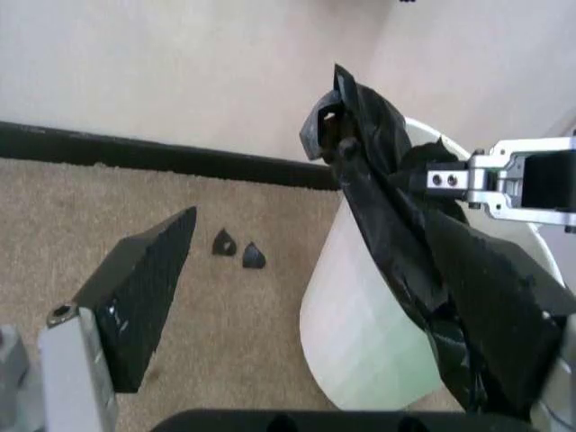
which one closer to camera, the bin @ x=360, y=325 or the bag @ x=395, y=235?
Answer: The bag, by the look of it.
